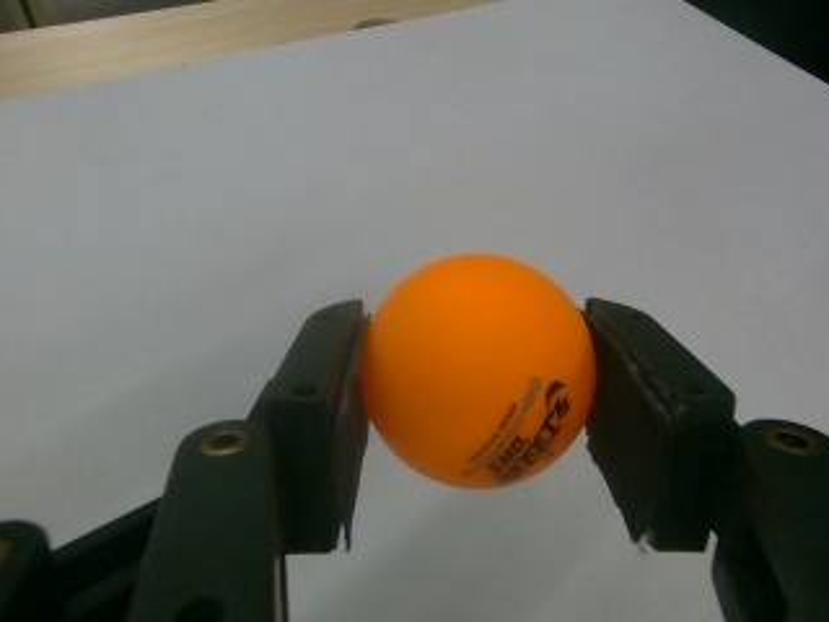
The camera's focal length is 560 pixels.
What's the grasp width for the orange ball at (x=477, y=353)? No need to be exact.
0.03 meters
